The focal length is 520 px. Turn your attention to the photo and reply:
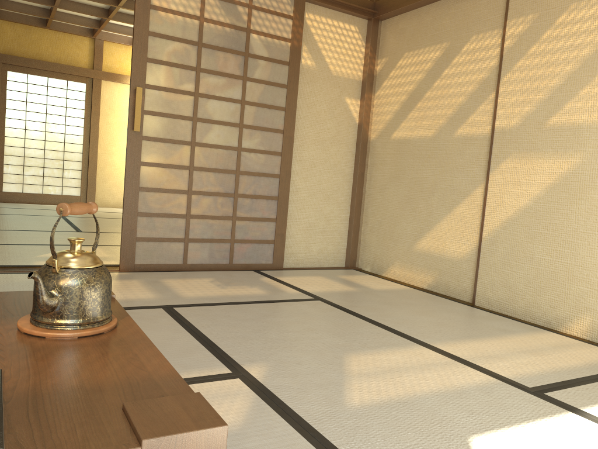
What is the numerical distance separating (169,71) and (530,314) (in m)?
2.92

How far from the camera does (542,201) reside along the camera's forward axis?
3.17 m

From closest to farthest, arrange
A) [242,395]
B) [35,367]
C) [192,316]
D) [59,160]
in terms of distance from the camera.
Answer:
[35,367] → [242,395] → [192,316] → [59,160]

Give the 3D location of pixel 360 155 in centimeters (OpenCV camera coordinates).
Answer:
(55, -62, 466)

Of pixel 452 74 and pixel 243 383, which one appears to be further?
pixel 452 74

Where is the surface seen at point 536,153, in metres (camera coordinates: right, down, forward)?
(1.48, -0.44, 3.22)

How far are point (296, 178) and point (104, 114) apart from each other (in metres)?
6.01

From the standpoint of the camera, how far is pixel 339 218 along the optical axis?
4.71 meters

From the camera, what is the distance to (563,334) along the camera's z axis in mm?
2992

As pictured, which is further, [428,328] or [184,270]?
[184,270]

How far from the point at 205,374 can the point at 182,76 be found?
251 centimetres

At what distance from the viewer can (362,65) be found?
464cm

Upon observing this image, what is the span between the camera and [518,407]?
72.6 inches

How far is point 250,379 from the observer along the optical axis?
188 centimetres

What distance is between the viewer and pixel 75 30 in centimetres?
869

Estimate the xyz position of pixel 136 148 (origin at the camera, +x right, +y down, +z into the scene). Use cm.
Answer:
(-114, -53, 363)

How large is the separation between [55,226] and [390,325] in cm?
203

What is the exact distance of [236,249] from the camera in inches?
162

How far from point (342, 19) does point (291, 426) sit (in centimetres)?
380

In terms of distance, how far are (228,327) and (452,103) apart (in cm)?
245

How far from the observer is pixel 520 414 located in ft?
5.85

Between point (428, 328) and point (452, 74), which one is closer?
point (428, 328)

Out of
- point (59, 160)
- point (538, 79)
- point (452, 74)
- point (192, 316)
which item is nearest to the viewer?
point (192, 316)
